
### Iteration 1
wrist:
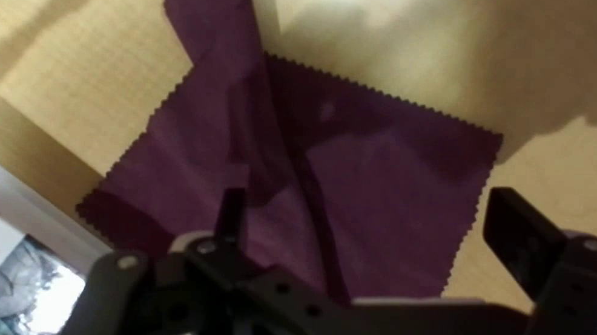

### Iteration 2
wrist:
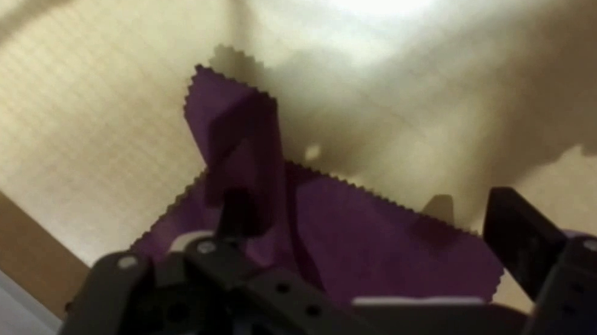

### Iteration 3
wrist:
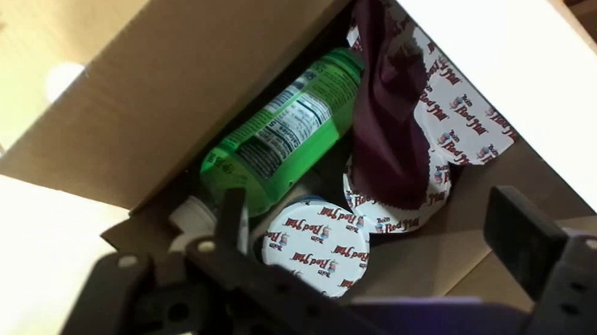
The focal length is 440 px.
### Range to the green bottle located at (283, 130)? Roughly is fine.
around 335 millimeters

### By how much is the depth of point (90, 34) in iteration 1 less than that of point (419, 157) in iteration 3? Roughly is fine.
226 millimeters

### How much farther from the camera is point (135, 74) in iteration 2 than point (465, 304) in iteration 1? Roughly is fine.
56 millimeters

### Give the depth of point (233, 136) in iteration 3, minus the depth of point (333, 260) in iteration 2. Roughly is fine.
148 millimeters

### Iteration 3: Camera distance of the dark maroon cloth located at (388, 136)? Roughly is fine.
around 365 millimeters

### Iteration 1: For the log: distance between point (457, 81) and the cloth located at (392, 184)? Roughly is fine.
around 50 millimeters

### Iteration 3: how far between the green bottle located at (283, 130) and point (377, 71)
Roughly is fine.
around 85 millimeters

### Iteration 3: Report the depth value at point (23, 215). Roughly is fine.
around 479 millimeters

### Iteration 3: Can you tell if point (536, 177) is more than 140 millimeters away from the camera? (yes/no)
yes

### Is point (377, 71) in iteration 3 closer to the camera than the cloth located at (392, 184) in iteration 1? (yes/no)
no

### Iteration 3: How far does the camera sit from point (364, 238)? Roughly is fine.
around 407 millimeters

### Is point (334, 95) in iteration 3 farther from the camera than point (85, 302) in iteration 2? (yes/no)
yes

